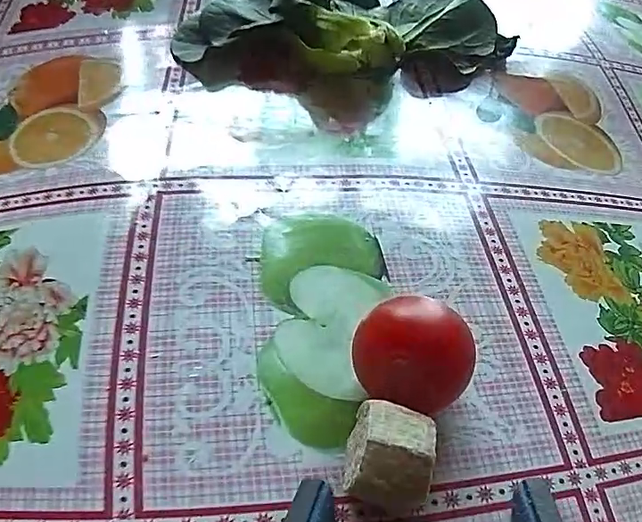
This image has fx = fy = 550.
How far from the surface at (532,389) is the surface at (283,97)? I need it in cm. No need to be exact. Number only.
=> 17
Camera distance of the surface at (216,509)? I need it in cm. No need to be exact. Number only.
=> 12
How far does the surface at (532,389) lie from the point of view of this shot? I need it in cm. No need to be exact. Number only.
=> 15
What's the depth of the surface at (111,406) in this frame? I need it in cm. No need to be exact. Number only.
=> 14
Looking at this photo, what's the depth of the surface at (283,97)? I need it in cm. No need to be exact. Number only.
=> 24
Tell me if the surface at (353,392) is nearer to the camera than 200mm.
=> Yes
